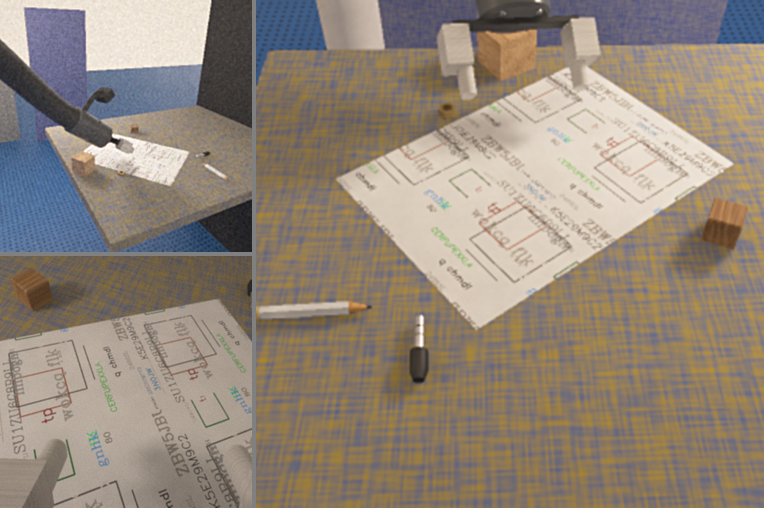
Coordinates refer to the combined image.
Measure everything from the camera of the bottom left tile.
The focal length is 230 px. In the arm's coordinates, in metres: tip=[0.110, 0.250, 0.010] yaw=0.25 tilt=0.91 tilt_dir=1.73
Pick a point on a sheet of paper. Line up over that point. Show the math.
Sheet of paper: at (134, 409)
Going straight down, the gripper lands at: (135, 465)
Error right in the image ≈ -0.001 m
Error up in the image ≈ 0.047 m
Image right, in the arm's axes = (cos(yaw), sin(yaw)) = (cos(0.25), sin(0.25)) = (0.969, 0.247)
Image up, in the arm's axes = (-sin(yaw), cos(yaw)) = (-0.247, 0.969)
Move = error right × image right + error up × image up = -0.001 × (0.969, 0.247) + 0.047 × (-0.247, 0.969) = (-0.013, 0.045) m
Goal = tip + move = (0.110, 0.250) + (-0.013, 0.045) = (0.097, 0.295) m
Distance to move = √((-0.013)² + 0.045²) = 0.047 m
Already lined up (within 0.02 m)? 0.047 ≥ 0.02, so no
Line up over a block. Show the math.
Block: at (31, 289)
Going straight down, the gripper lands at: (135, 465)
Error right in the image ≈ -0.111 m
Error up in the image ≈ 0.158 m
Image right, in the arm's axes = (cos(yaw), sin(yaw)) = (cos(0.25), sin(0.25)) = (0.969, 0.247)
Image up, in the arm's axes = (-sin(yaw), cos(yaw)) = (-0.247, 0.969)
Move = error right × image right + error up × image up = -0.111 × (0.969, 0.247) + 0.158 × (-0.247, 0.969) = (-0.147, 0.126) m
Goal = tip + move = (0.110, 0.250) + (-0.147, 0.126) = (-0.037, 0.376) m
Distance to move = √((-0.147)² + 0.126²) = 0.194 m
Already lined up (within 0.02 m)? 0.194 ≥ 0.02, so no
